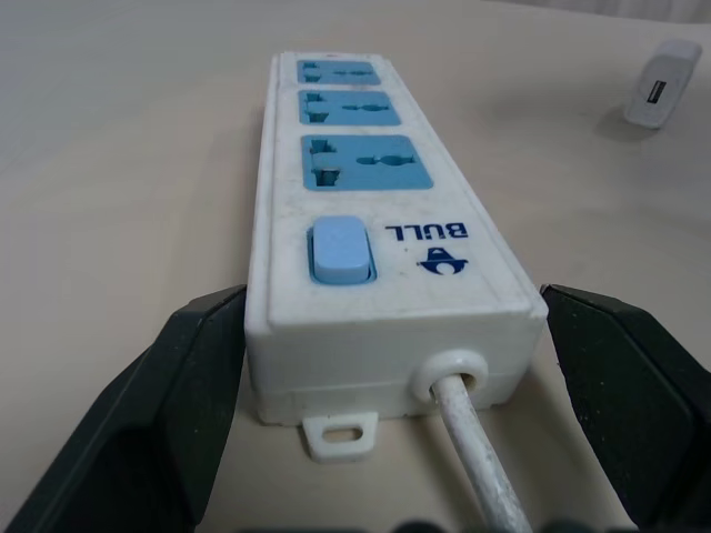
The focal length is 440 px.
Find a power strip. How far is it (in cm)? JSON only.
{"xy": [378, 223], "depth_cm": 9.8}
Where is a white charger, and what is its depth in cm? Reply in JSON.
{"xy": [662, 82], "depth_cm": 21.4}
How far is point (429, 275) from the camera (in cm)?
8.6
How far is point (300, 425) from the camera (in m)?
0.09
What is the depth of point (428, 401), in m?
0.09
